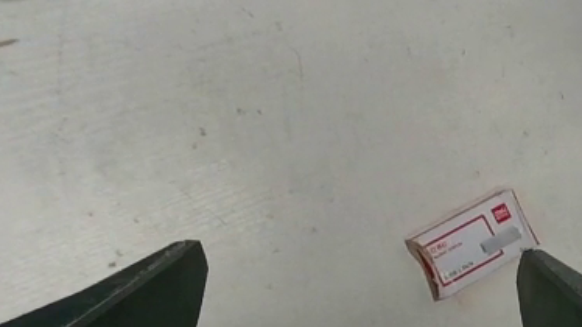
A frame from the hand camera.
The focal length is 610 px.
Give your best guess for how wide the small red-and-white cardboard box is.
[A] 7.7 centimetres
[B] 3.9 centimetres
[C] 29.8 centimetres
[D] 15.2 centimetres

B

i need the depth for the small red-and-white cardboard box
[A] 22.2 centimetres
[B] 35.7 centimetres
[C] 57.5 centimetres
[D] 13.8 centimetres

B

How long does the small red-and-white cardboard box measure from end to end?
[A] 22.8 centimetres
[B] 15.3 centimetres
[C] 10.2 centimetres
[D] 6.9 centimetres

D

